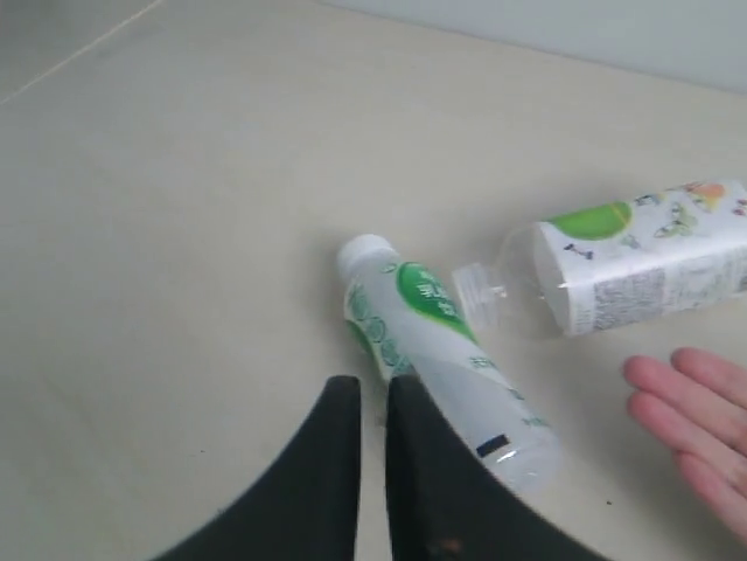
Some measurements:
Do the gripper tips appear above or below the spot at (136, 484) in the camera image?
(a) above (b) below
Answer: a
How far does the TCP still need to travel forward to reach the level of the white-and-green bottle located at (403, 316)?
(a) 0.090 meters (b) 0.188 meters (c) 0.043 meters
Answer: b
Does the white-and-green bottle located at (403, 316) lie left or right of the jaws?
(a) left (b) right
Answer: b
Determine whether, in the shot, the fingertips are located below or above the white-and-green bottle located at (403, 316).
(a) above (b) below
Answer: b
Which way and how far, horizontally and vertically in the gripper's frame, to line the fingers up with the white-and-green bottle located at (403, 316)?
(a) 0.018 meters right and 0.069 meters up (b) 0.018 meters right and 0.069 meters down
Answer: b
